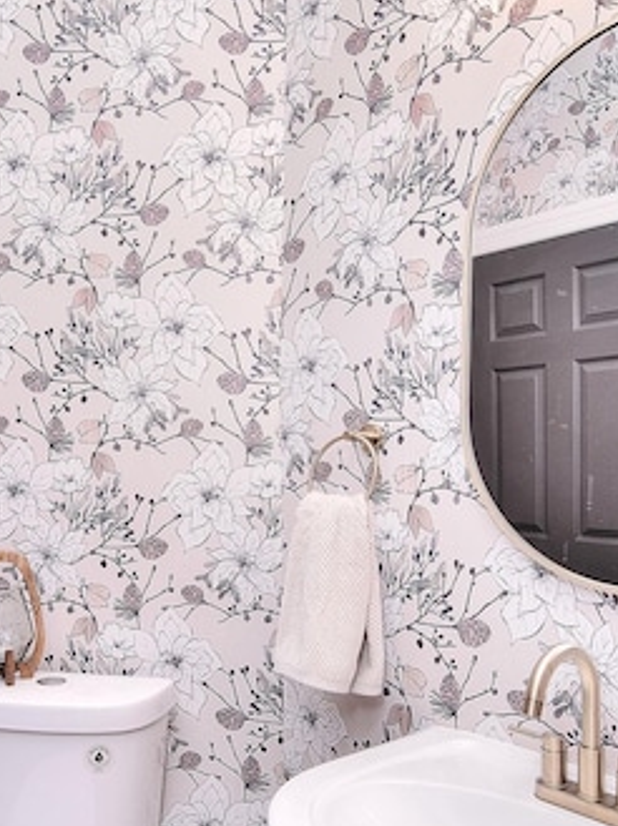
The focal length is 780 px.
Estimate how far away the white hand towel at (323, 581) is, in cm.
122.4
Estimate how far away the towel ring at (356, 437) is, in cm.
129.1
